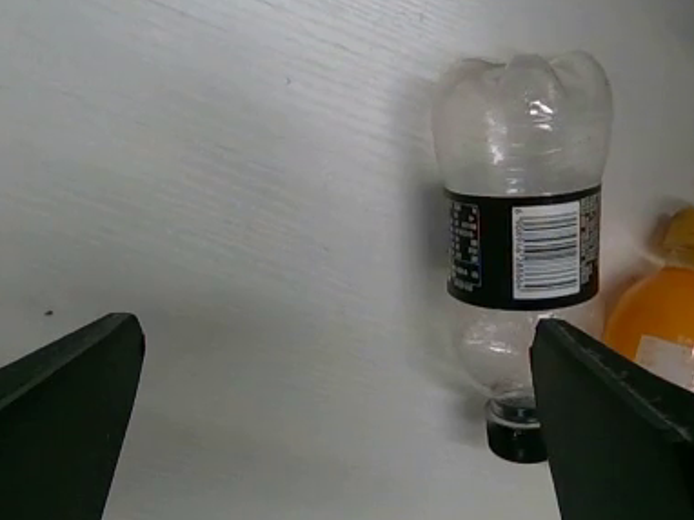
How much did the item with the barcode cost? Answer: The photo doesn't show its price, so I can't tell.
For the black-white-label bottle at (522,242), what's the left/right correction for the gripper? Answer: right 6.0 centimetres
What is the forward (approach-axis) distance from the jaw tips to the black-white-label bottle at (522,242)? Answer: 7.3 centimetres
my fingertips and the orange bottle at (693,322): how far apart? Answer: 17.9 centimetres
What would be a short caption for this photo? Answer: Gripper above items on a pale surface
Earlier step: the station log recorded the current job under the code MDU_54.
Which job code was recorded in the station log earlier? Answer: MDU_54
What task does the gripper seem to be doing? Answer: Probably reaching to pick up a bottle
